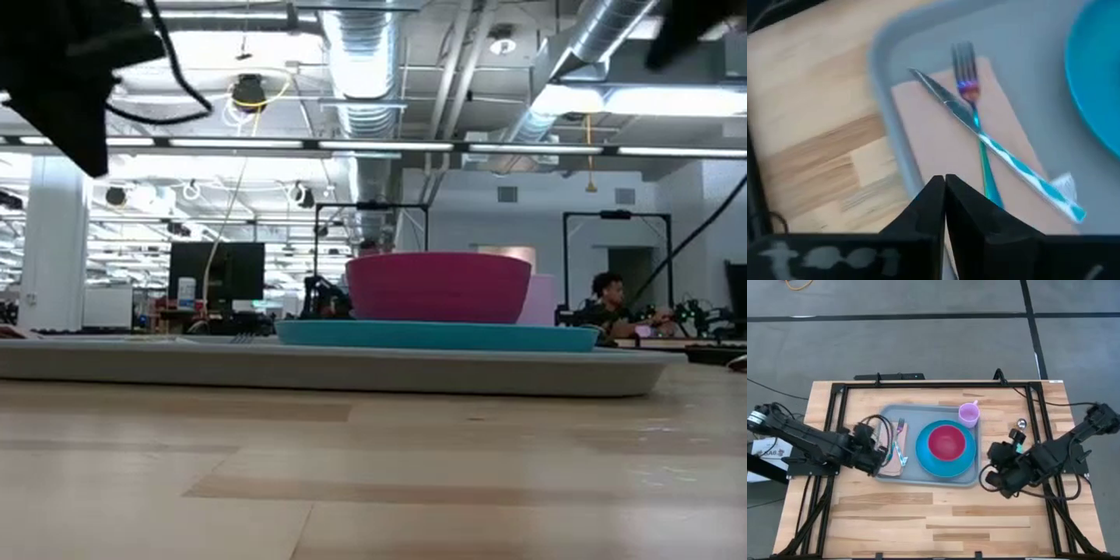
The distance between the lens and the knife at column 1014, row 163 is 0.262 m.
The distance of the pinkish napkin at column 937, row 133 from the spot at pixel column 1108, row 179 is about 0.181 m.
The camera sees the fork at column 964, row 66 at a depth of 0.305 m.
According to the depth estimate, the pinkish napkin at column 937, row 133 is 0.278 m from the camera.
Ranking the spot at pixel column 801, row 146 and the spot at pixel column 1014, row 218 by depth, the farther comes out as the spot at pixel column 801, row 146.
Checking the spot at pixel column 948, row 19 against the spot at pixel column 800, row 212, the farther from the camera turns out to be the spot at pixel column 948, row 19.
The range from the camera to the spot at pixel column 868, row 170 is 0.274 m.
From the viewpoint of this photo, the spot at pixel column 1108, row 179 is 0.261 m away.
